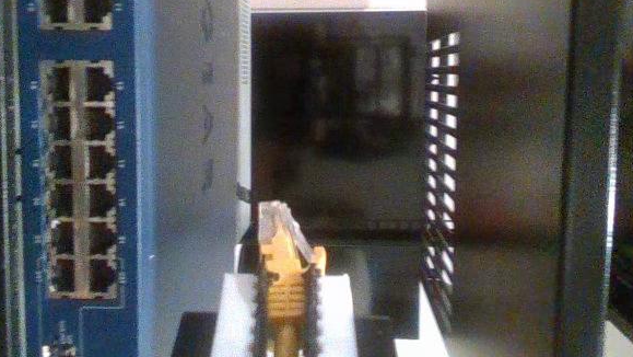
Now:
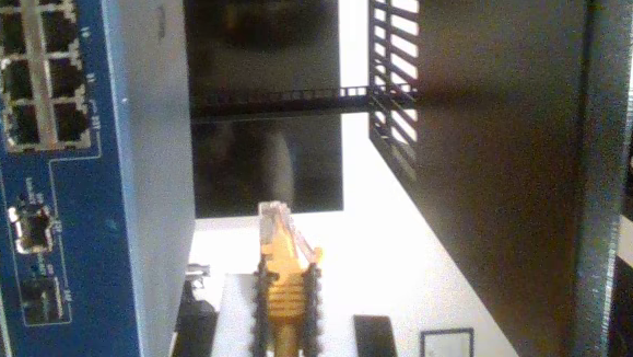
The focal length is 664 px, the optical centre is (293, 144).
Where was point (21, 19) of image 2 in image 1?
[72, 189]
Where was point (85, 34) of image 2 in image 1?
[121, 204]
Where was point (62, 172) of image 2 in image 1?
[90, 318]
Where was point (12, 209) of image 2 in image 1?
[46, 347]
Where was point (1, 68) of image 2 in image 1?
[51, 227]
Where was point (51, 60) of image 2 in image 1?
[92, 223]
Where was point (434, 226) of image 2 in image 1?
out of view
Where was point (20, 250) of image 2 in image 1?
out of view
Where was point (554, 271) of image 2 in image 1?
out of view
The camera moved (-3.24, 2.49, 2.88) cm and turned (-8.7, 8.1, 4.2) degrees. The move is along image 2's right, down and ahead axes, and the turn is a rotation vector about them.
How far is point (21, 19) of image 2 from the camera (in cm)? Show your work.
In image 1: (72, 189)
Lens distortion: small
Corrected for the turn = (72, 189) rotated by (8.7, -8.1, -4.2) degrees = (-38, 108)
Parallax in y = 108 - 19 = 89 px
Pixels from centre = 108 - 144 = -36 px
Depth = (focal length · move down - pixels from centre · move ahead) / parallax = (664 · 2.49 - (-36) · 2.88) / 89 = (1653.36 - (-103.68)) / 89 = 1757.04 / 89 = 19.7 cm
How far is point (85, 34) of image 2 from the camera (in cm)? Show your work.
In image 1: (121, 204)
Lens distortion: small
Corrected for the turn = (121, 204) rotated by (8.7, -8.1, -4.2) degrees = (19, 120)
Parallax in y = 120 - 34 = 86 px
Pixels from centre = 120 - 144 = -24 px
Depth = (focal length · move down - pixels from centre · move ahead) / parallax = (664 · 2.49 - (-24) · 2.88) / 86 = (1653.36 - (-69.12)) / 86 = 1722.48 / 86 = 20.0 cm
